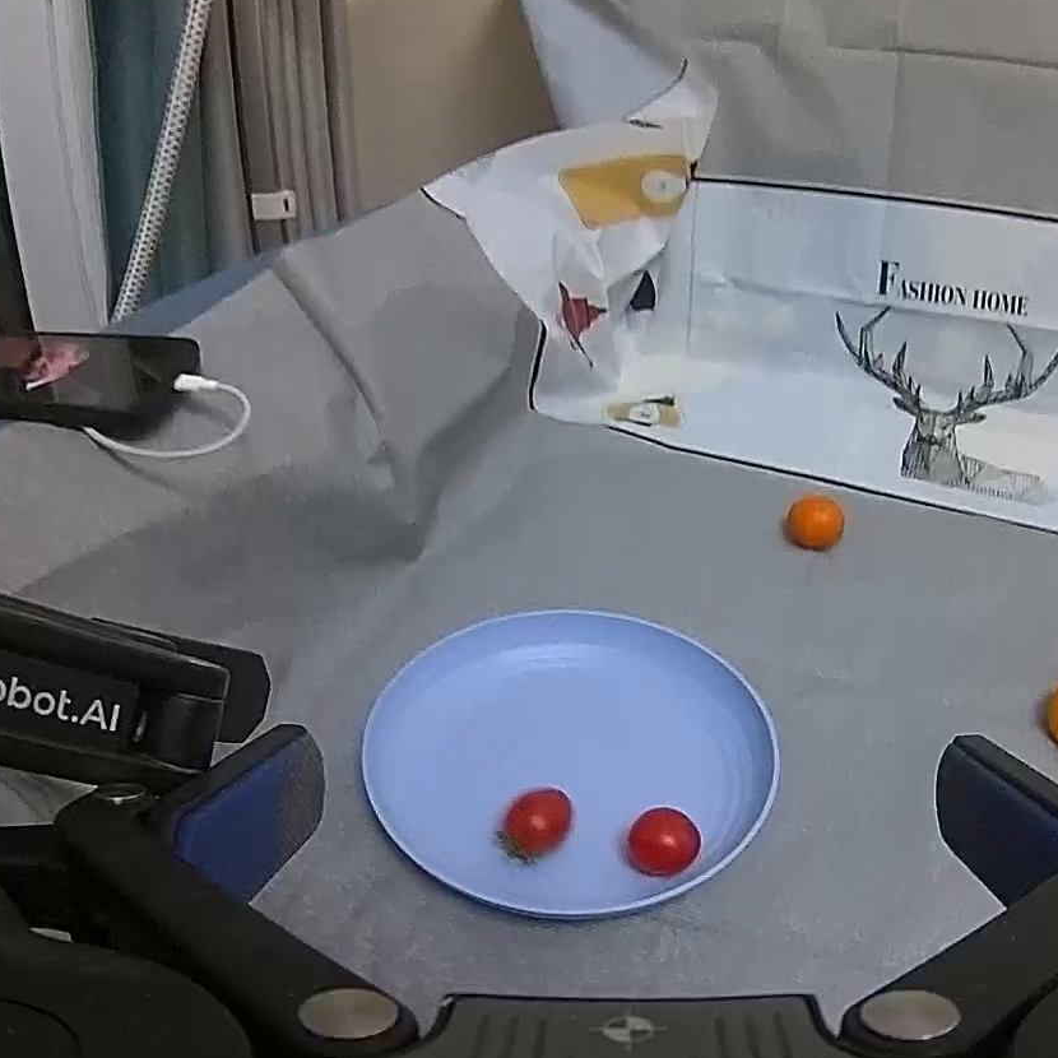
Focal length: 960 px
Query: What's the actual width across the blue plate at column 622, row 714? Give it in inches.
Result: 8 in.
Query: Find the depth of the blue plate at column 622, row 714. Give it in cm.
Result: 48 cm.
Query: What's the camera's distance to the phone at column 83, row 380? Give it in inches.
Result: 17 in.
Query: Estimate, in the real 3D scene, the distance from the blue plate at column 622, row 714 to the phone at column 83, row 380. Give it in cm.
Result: 32 cm.
